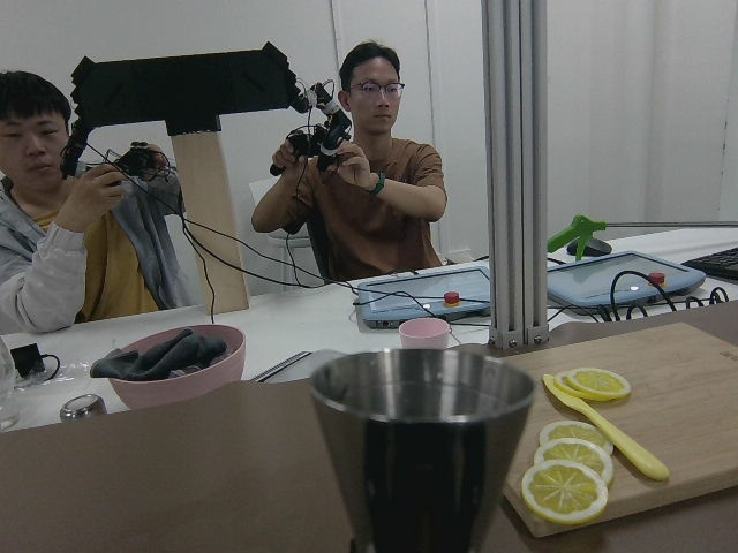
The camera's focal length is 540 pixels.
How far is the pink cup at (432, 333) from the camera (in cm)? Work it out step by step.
Real span ≈ 7.9 cm
Endpoints: (399, 333), (450, 333)
Apparent span = 450 - 399 = 51 px
Depth = focal length · real span / apparent span = 540 · 7.9 / 51 = 83.6 cm
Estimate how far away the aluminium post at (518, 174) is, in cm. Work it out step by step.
Real span ≈ 6.5 cm
Endpoints: (487, 175), (546, 174)
Apparent span = √((546 - 487)² + (175 - 174)²) = 59 px
Depth = focal length · real span / apparent span = 540 · 6.5 / 59 = 59.5 cm
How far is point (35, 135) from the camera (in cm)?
124.1
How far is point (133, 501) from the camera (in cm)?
45.6
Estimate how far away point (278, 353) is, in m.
0.965
